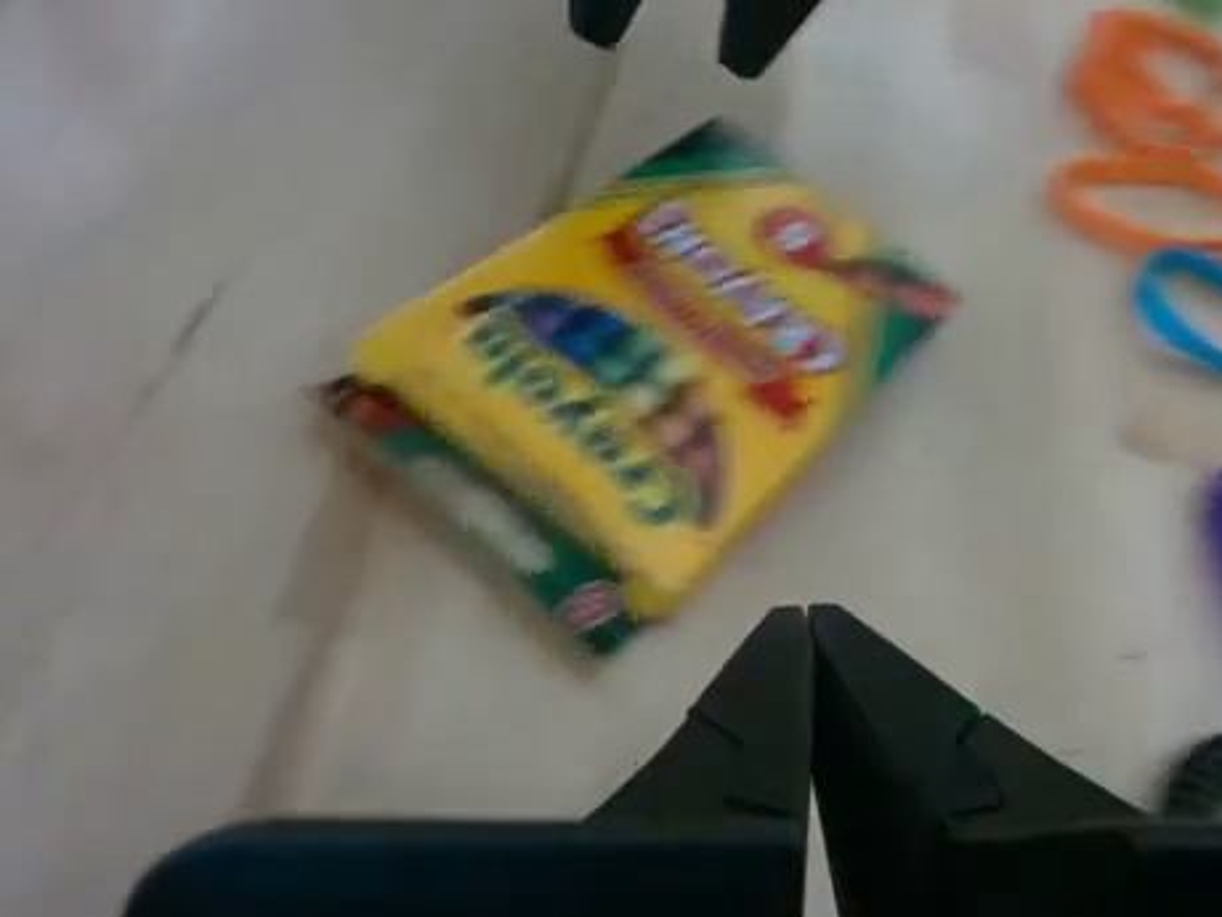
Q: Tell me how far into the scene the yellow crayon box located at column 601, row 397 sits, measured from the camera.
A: 152 millimeters
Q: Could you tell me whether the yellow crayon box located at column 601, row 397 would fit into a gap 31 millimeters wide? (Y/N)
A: N
